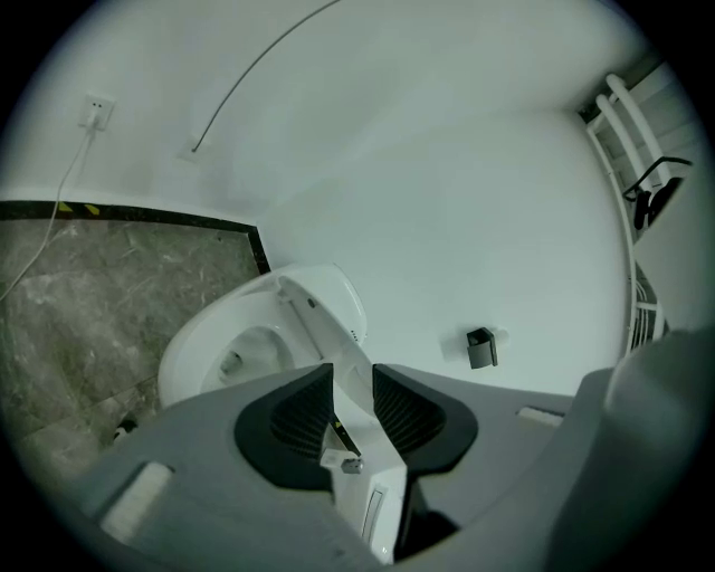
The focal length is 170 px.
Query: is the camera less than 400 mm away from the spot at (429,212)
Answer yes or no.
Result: no
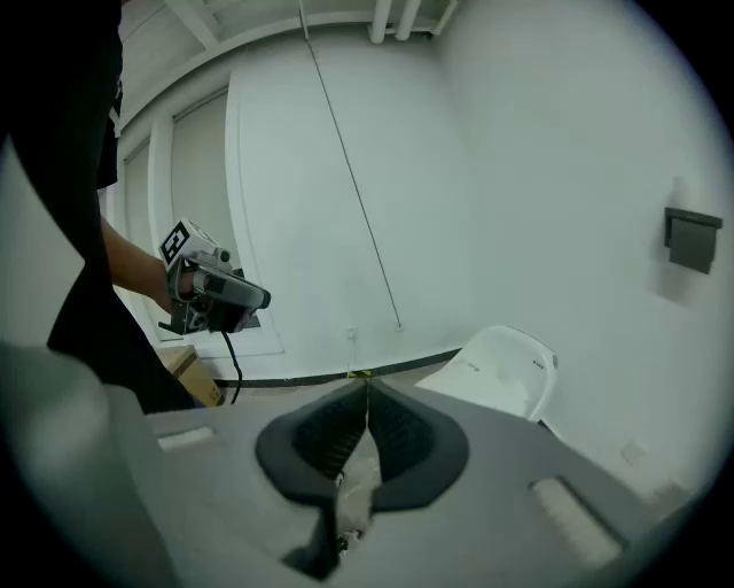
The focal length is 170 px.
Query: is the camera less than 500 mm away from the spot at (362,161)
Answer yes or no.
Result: no
